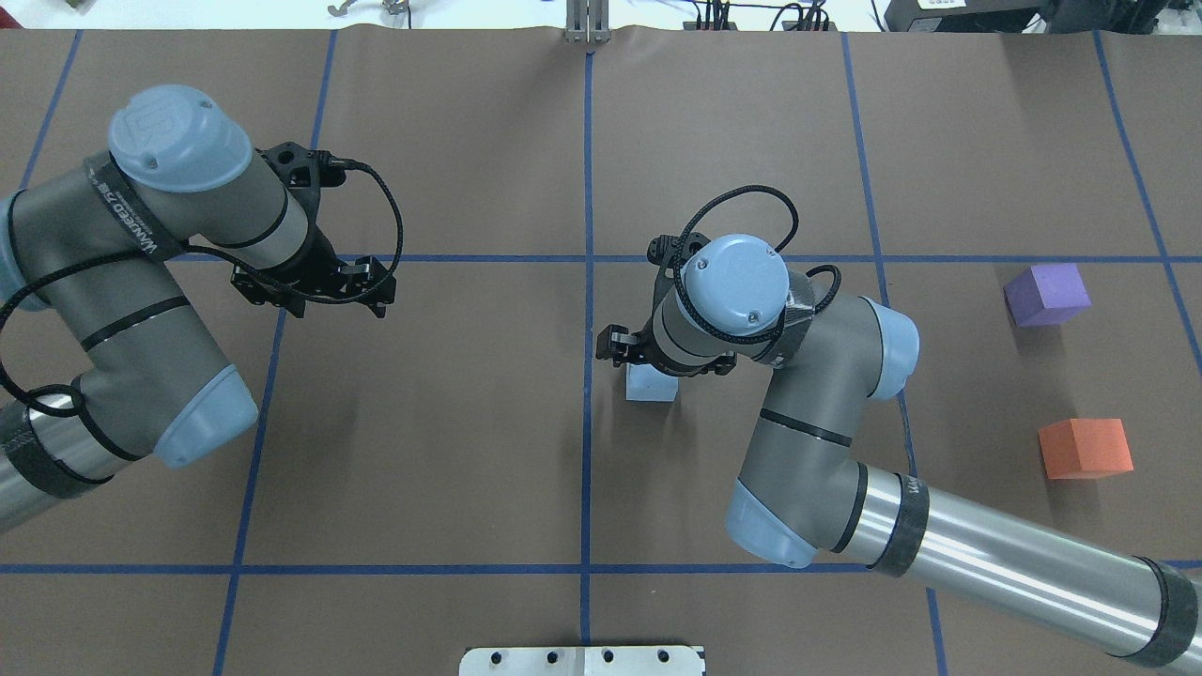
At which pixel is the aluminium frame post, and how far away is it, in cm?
(587, 22), 99.1 cm
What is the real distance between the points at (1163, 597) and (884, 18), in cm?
105.2
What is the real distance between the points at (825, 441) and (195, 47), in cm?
109.6
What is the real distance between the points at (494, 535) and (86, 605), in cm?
45.7
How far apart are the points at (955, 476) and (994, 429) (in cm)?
8.7
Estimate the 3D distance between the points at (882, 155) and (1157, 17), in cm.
64.0
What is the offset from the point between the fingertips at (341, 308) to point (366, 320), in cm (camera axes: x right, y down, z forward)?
-1.4, 1.1, 11.9
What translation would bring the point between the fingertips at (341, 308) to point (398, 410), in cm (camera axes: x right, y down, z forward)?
4.0, 12.5, 8.0
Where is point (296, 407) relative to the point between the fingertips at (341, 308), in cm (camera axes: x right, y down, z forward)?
-8.9, 12.0, 8.2
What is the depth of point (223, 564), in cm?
75.5
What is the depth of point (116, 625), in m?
0.729
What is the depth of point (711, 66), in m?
1.021
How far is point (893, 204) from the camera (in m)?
0.932
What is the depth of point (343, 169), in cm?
61.9
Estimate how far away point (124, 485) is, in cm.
78.4
